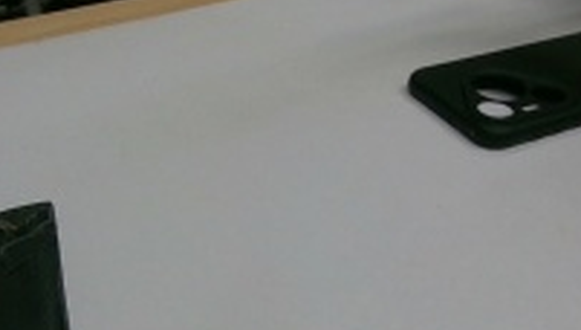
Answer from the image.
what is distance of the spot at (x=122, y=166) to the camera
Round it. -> 29 centimeters
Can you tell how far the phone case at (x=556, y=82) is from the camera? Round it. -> 34 centimeters
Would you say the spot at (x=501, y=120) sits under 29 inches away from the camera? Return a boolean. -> true
